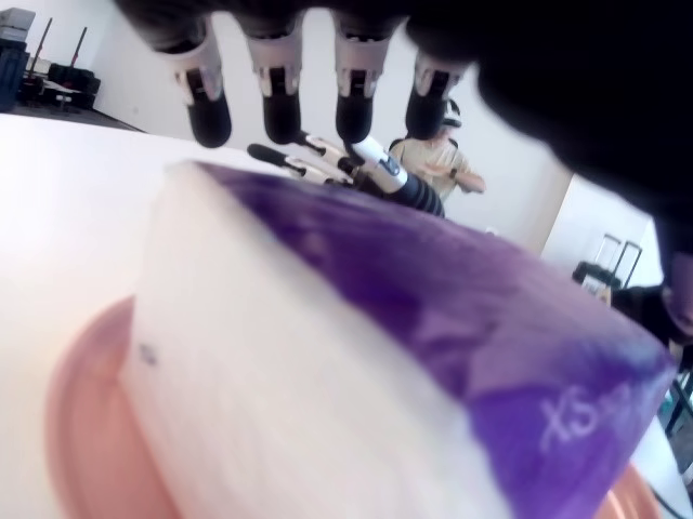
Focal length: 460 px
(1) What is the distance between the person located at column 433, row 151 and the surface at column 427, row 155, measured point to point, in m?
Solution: 0.05 m
